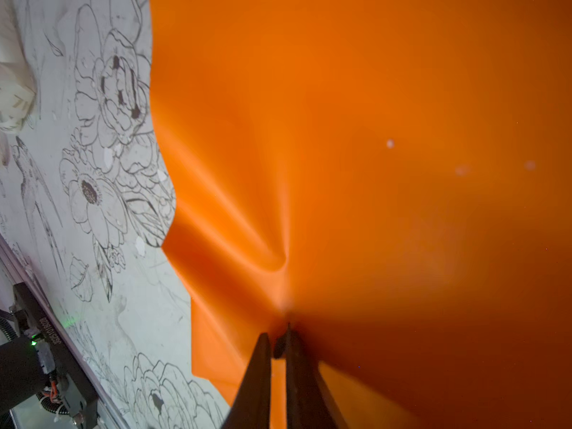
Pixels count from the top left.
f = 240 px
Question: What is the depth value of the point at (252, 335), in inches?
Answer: Roughly 4.0 inches.

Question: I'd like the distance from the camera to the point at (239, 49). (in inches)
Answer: 2.8 inches from the camera.

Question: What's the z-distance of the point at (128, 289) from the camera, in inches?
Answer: Close to 6.6 inches.

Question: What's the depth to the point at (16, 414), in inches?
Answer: It's about 9.9 inches away.

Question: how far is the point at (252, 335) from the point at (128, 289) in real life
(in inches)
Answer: It's about 4.6 inches.

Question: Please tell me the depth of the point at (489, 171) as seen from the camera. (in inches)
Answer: Somewhere near 2.1 inches.

